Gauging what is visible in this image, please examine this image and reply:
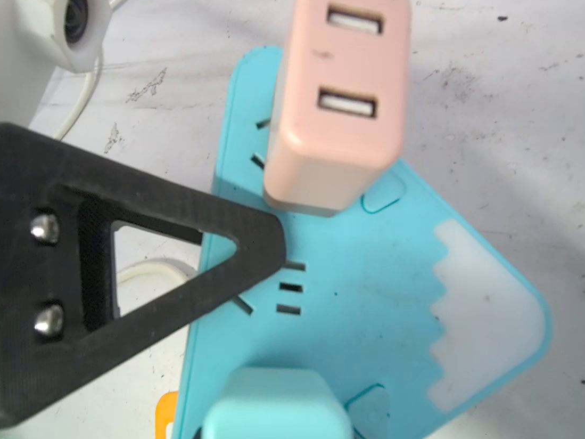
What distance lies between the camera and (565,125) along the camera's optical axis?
0.628ft

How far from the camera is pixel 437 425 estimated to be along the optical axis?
10.9cm

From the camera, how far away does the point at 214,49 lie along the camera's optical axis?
306 mm

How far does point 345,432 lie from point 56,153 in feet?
0.285

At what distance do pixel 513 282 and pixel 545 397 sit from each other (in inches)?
2.91

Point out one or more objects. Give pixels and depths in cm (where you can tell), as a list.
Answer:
- teal plug (276, 422)
- teal socket strip (362, 305): 11.4 cm

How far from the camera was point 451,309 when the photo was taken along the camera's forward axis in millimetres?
118

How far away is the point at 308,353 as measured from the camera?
108 millimetres

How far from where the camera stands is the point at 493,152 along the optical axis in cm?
19.9

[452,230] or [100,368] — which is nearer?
[100,368]

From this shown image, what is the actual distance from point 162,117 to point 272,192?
0.241 metres

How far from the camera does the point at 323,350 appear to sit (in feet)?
0.358

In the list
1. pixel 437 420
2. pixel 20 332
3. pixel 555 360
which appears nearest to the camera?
pixel 20 332

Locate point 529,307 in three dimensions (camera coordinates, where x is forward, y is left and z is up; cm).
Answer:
(12.1, -7.7, -2.7)

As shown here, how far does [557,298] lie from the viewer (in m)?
0.169

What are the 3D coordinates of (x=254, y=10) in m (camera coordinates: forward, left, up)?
(0.302, 0.033, 0.159)

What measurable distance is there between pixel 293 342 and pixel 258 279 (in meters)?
0.022

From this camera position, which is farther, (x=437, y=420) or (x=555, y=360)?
(x=555, y=360)
